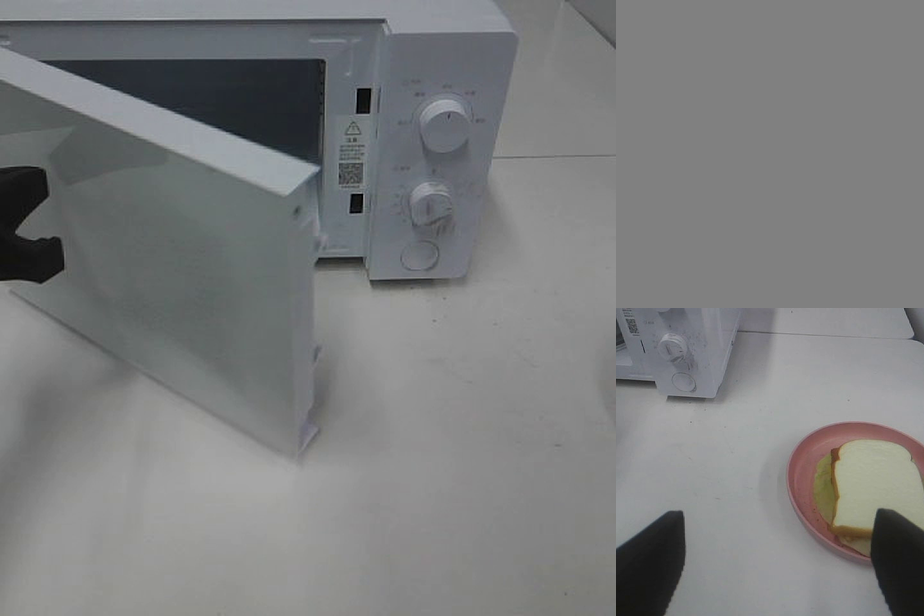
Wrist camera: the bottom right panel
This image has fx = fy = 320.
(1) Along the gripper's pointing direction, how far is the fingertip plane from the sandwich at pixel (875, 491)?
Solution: 224 mm.
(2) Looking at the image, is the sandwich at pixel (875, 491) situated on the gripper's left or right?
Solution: I'd say right.
